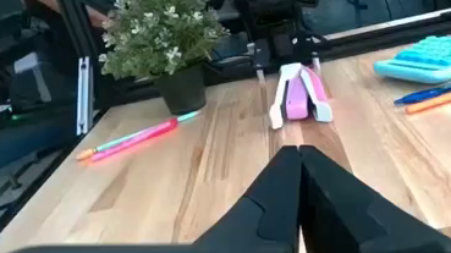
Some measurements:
How far away from the viewer does the small pink eraser near (296, 105) sit? I need it in cm. Leave out the unit. 54.0
